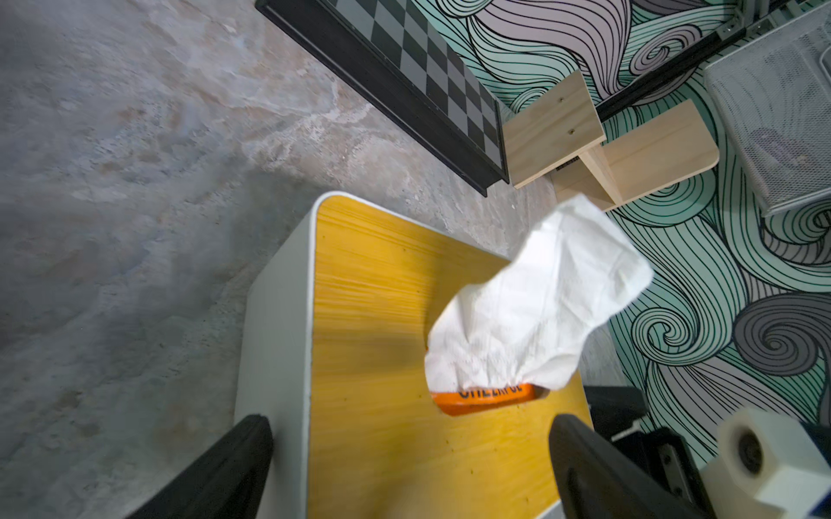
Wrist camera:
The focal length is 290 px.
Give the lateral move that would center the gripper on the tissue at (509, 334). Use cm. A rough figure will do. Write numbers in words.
Four centimetres right.
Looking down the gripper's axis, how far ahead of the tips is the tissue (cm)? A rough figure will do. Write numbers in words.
Three centimetres.
